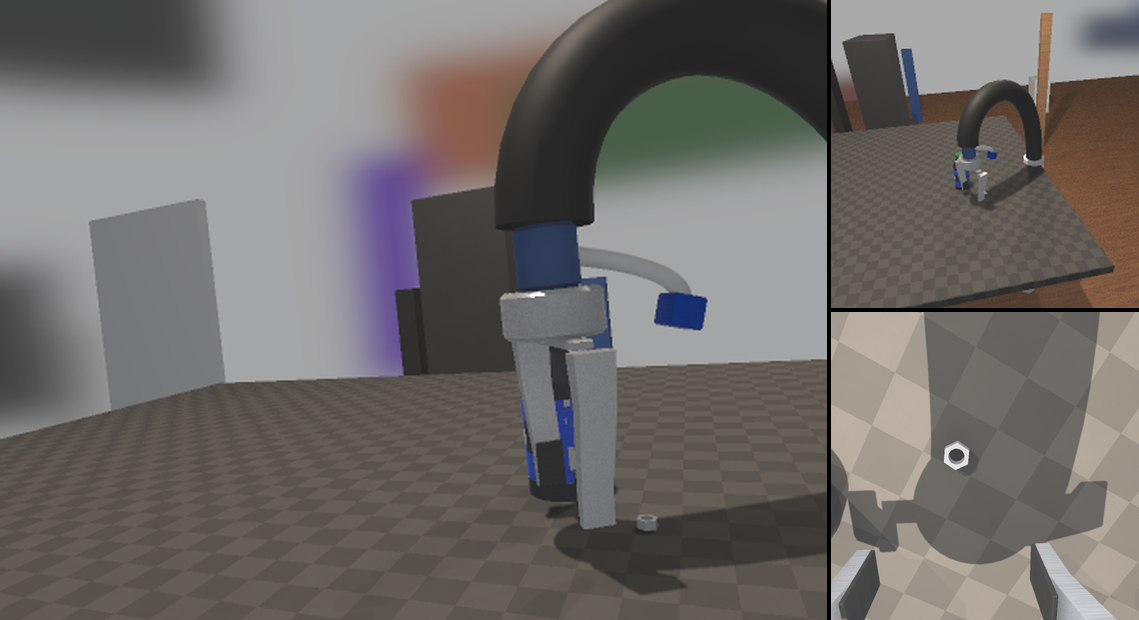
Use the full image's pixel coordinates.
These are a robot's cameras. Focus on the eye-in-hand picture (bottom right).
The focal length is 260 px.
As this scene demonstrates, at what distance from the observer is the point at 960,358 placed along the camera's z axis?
0.128 meters

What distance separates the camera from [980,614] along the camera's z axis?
17.2 centimetres

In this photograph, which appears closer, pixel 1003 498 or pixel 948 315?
pixel 948 315

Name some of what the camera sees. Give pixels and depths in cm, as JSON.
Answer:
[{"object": "nut", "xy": [956, 463], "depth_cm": 13.8}]

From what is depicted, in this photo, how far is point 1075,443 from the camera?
0.475ft

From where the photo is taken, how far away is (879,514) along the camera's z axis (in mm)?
148

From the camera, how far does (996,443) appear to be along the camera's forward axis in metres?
0.141

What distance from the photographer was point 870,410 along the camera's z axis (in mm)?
132

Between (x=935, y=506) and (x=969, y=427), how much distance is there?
5.1 centimetres

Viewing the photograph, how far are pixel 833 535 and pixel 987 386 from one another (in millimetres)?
125

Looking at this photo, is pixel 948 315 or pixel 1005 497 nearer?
pixel 948 315

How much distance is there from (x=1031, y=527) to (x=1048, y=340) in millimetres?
103

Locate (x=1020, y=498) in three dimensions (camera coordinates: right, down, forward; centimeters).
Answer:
(2.1, 1.9, 15.1)

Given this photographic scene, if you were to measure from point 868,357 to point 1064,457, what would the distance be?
116 mm

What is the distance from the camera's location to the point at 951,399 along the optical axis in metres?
0.133

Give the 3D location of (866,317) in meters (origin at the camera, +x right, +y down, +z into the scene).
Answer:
(-0.057, -0.071, 0.120)

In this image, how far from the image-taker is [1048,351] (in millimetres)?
131
